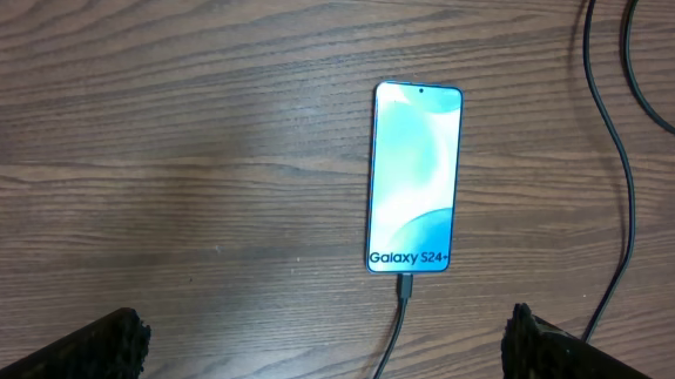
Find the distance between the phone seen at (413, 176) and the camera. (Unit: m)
0.319 meters.

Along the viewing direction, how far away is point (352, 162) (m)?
0.315 meters.

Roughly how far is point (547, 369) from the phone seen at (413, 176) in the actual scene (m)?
0.244 meters.

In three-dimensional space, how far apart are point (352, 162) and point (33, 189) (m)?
0.238 meters.

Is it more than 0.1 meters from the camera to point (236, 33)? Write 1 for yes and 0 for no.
1

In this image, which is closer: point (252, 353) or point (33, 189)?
Point (33, 189).

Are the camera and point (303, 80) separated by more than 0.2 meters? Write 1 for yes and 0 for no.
1

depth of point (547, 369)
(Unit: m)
0.081 meters.

